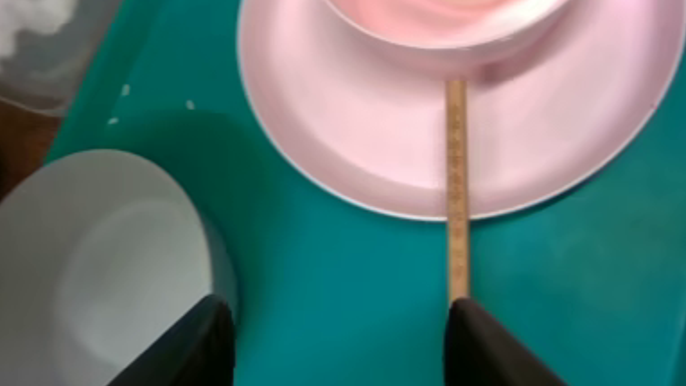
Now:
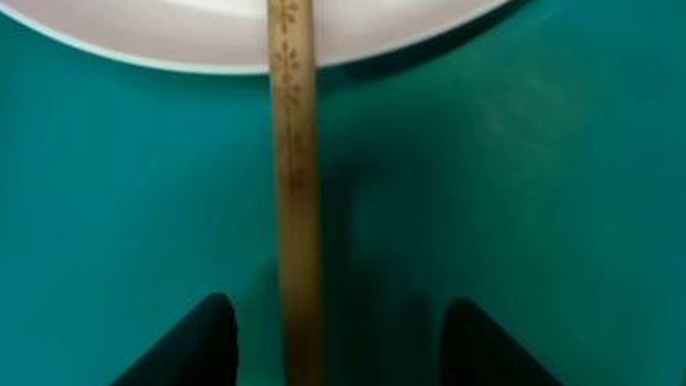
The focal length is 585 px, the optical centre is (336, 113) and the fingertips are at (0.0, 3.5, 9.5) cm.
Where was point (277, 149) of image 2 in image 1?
[449, 255]
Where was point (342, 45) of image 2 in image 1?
[480, 207]
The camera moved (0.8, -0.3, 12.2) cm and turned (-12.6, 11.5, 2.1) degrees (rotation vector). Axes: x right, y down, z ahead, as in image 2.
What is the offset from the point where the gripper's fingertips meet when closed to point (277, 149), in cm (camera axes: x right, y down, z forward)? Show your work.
In image 1: (449, 255)
Lens distortion: small
Corrected for the turn = (449, 255) rotated by (12.6, -11.5, -2.1) degrees = (331, 120)
Disparity in x = 331 - 277 = 54 px
Pixels from centre = 331 - 336 = -5 px
Depth = (focal length * move right - pixels from centre * move ahead) / disparity = (585 * 0.8 - (-5) * 12.2) / 54 = (468 - (-61)) / 54 = 529 / 54 = 9.8 cm
Right of the camera = (x - centre x) * depth / focal length = (277 - 336) * 9.8 / 585 = -1.0 cm
Down from the camera = (y - centre y) * depth / focal length = (149 - 113) * 9.8 / 585 = 0.6 cm
Offset = (right, down, depth) - fingertips = (-1.0, 0.6, 9.8) - (0.0, 3.5, 9.5) = (-1.0, -2.9, 0.3) cm
Between the fingers? no
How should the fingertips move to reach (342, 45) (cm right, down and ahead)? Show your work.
In image 1: (480, 207)
Lens distortion: small
Corrected for the turn = (480, 207) rotated by (12.6, -11.5, -2.1) degrees = (359, 73)
Disparity in y = 73 - 45 = 28 px
Pixels from centre = 73 - 113 = -40 px
Depth = (focal length * move down - pixels from centre * move ahead) / disparity = (585 * (-0.3) - (-40) * 12.2) / 28 = (-175.5 - (-488)) / 28 = 312.5 / 28 = 11.2 cm
Right of the camera = (x - centre x) * depth / focal length = (342 - 336) * 11.2 / 585 = 0.1 cm
Down from the camera = (y - centre y) * depth / focal length = (45 - 113) * 11.2 / 585 = -1.3 cm
Offset = (right, down, depth) - fingertips = (0.1, -1.3, 11.2) - (0.0, 3.5, 9.5) = (0.1, -4.8, 1.7) cm
Between the fingers? no
